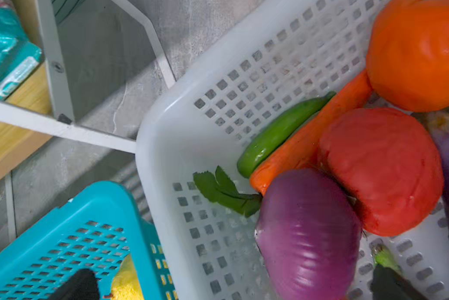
Prompt: In top-left-origin pixel coordinates, would checking whether the y of the orange carrot seen at (x=308, y=135) exceeds the y of the purple onion seen at (x=308, y=239) return true?
Response: No.

Prompt: Camera's-eye view: which sideways move, left or right, would carry the gripper clear of the orange carrot seen at (x=308, y=135)?
Response: Left.

Prompt: If a horizontal line swept down the image from its top edge, which would it touch first, the purple onion seen at (x=308, y=239) or the orange carrot seen at (x=308, y=135)?
Response: The orange carrot.

